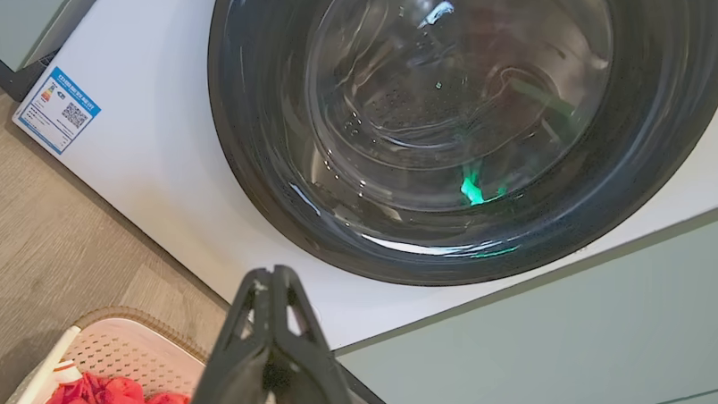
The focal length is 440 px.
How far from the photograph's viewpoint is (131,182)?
0.56m

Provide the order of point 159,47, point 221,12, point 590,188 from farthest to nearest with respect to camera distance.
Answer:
1. point 590,188
2. point 159,47
3. point 221,12

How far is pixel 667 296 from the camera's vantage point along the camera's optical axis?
67.0 cm

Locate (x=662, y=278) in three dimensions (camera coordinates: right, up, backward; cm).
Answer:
(40.6, -10.5, -64.8)

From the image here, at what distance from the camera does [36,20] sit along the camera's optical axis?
44.6 centimetres

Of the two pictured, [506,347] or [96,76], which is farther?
[506,347]

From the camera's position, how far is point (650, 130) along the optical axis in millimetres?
478

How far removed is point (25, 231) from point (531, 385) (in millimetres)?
850

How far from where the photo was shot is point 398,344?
76.1 centimetres

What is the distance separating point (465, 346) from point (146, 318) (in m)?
0.54

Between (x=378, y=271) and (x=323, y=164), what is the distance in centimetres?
16.1

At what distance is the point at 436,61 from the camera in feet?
1.60

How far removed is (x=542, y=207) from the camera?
0.54 meters

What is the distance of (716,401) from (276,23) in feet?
3.19

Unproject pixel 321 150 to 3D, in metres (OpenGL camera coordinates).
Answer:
(-0.044, 0.060, -0.519)

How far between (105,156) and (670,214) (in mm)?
698

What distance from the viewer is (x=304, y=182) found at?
0.52 m

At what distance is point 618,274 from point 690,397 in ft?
1.25

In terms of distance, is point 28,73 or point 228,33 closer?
point 228,33

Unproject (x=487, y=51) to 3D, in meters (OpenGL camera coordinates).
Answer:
(0.129, 0.153, -0.481)

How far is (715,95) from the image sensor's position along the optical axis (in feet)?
1.47

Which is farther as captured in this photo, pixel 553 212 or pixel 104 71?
pixel 553 212

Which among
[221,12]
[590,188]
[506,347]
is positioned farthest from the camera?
[506,347]
